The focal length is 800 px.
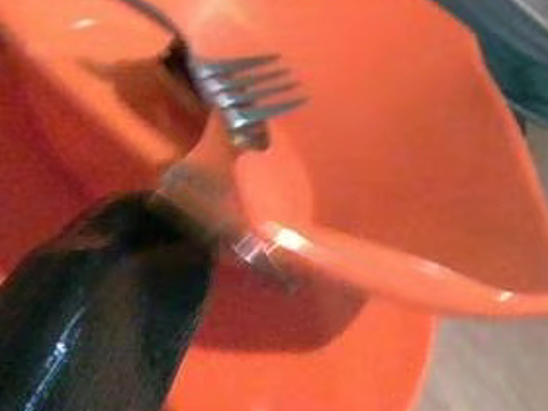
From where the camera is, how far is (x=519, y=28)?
1.310 ft

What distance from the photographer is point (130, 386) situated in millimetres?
82

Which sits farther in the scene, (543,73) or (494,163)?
(543,73)

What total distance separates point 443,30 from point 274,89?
65 mm

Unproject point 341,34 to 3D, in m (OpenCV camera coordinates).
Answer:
(0.023, -0.058, 0.268)

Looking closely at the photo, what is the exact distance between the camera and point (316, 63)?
0.872ft

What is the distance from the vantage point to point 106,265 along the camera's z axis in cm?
7.9

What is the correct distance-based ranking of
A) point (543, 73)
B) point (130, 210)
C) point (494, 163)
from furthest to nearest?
point (543, 73) > point (494, 163) > point (130, 210)

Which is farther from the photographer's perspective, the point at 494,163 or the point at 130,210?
the point at 494,163

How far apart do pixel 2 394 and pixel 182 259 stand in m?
0.031

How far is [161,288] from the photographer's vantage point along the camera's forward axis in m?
0.089

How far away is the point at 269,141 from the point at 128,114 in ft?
0.408

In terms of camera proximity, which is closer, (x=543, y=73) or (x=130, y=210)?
(x=130, y=210)

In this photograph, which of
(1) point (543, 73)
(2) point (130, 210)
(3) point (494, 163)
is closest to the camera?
(2) point (130, 210)

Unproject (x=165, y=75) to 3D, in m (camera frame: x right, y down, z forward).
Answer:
(-0.029, -0.036, 0.222)

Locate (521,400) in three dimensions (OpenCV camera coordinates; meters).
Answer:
(0.084, 0.066, 0.264)

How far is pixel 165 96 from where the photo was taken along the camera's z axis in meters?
0.216

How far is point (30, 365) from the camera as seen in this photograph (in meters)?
0.068

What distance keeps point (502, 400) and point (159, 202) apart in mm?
194

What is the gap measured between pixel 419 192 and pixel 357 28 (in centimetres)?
6.3

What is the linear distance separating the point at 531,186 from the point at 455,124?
36 millimetres

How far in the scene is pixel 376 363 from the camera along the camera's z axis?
0.700 feet

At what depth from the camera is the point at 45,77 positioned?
12.3 centimetres
